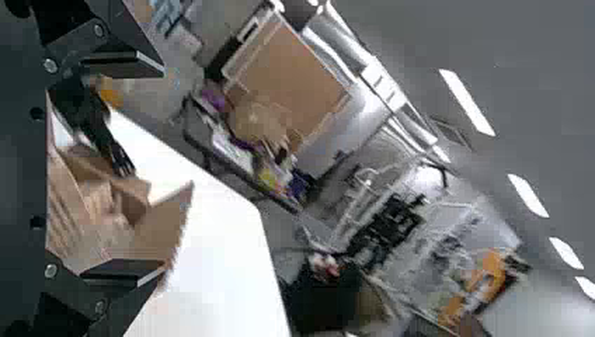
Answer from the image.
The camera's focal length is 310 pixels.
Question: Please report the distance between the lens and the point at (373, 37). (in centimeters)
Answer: roughly 466.0 cm

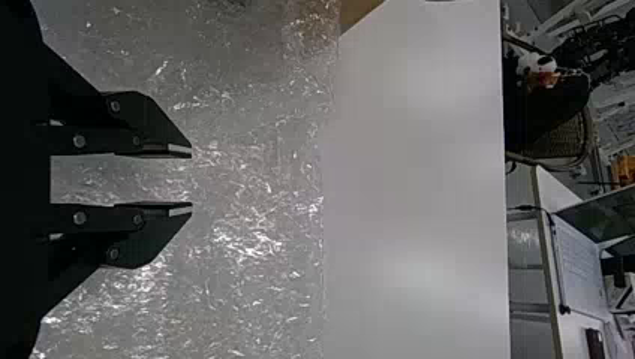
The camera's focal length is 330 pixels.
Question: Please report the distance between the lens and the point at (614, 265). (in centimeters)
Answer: roughly 100.4 cm

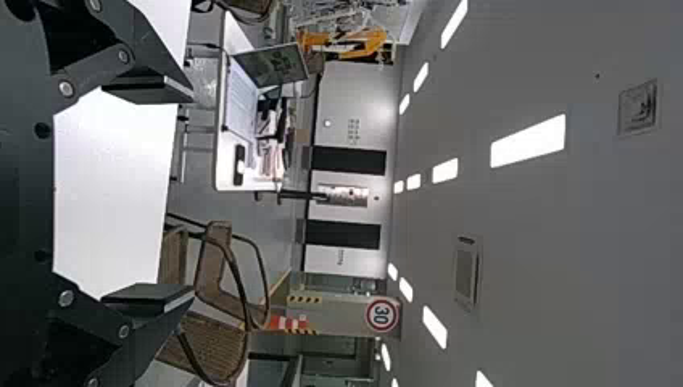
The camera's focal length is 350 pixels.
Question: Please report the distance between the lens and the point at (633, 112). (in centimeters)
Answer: roughly 195.7 cm

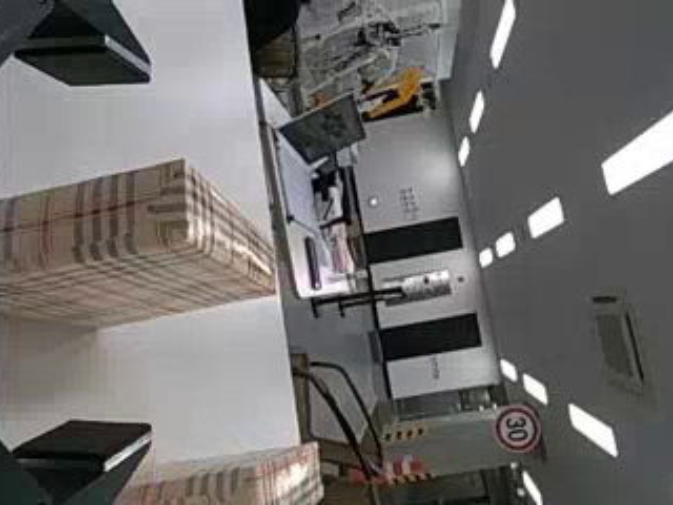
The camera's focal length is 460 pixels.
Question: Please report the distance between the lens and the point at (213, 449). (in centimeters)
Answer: roughly 41.0 cm

